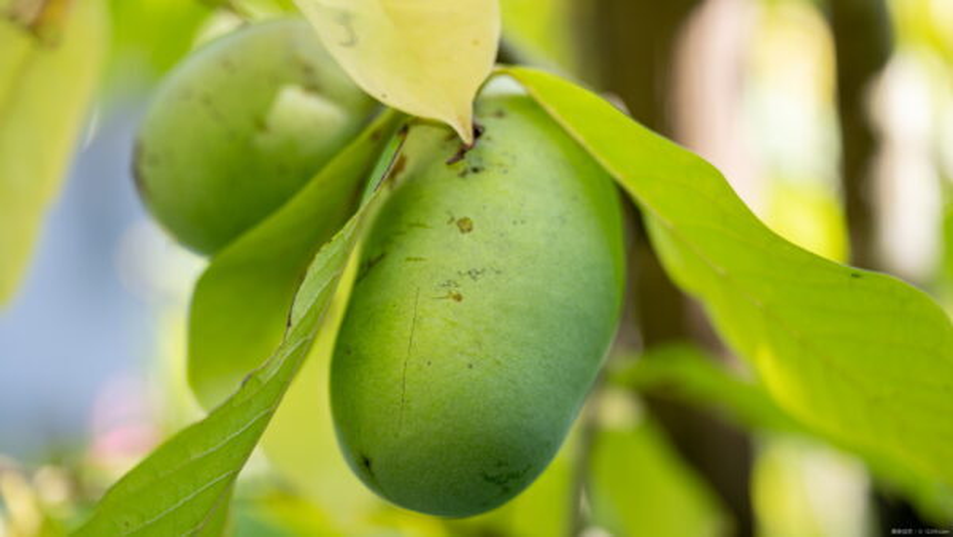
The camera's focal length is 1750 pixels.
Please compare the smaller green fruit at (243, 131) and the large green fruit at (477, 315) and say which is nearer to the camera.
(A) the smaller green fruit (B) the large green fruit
(B) the large green fruit
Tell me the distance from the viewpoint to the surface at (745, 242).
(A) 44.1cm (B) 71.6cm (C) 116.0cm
(A) 44.1cm
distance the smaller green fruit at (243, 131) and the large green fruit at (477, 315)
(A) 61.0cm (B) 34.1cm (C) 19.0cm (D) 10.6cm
(D) 10.6cm
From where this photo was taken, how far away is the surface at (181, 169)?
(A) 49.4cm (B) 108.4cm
(A) 49.4cm
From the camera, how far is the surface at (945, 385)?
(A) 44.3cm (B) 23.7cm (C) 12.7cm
(A) 44.3cm
